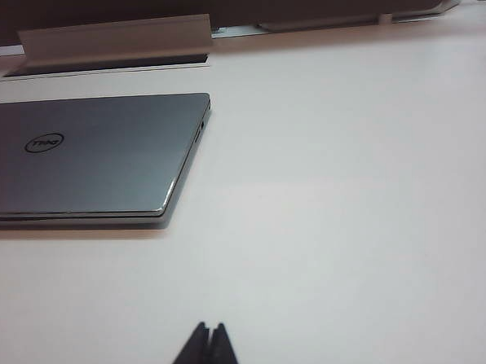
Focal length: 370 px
During a right-to-left gripper sweep in the camera's view, is the silver laptop reached after or before the gripper's present spot?
=> after
Which vertical rule-of-thirds line is the oval logo farther from: left or right?
=> right
If you were aiming the camera, would you swing it left or right to put the oval logo dead centre?
=> left
Turned upside down by a half turn, would the image show the silver laptop in its left half?
=> no
